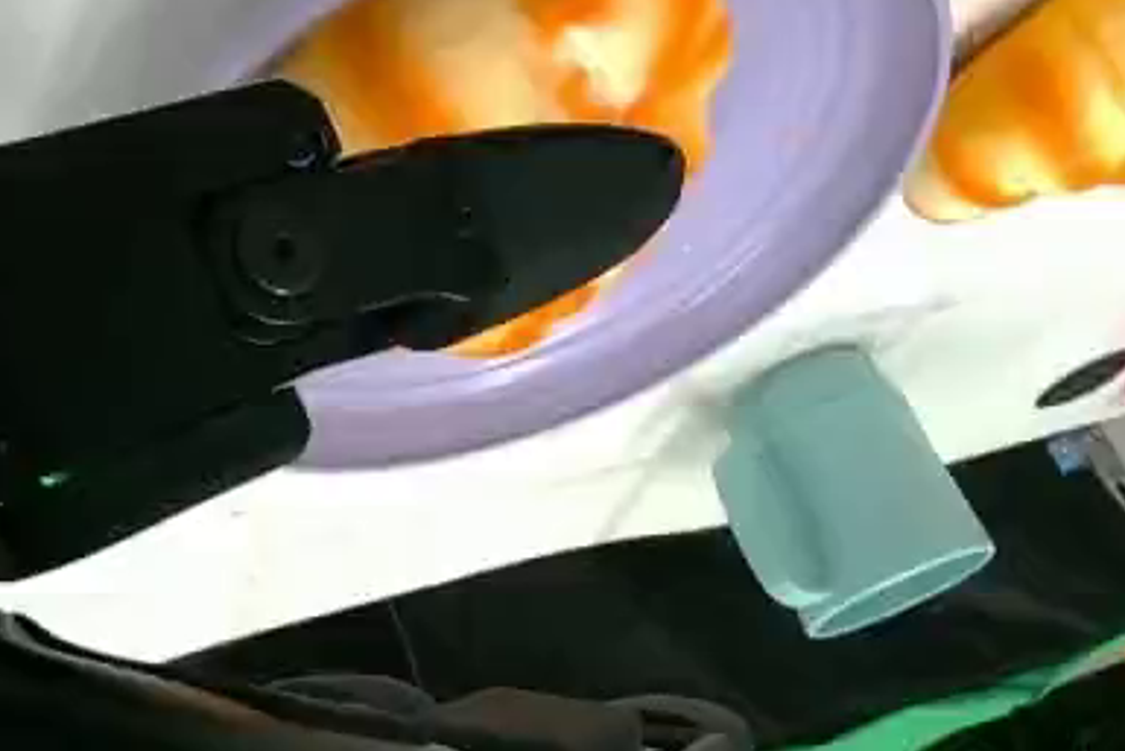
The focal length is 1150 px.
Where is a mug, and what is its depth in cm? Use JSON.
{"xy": [857, 527], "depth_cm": 42.8}
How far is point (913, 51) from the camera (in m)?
0.256
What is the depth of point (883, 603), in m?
0.463
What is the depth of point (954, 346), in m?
0.511
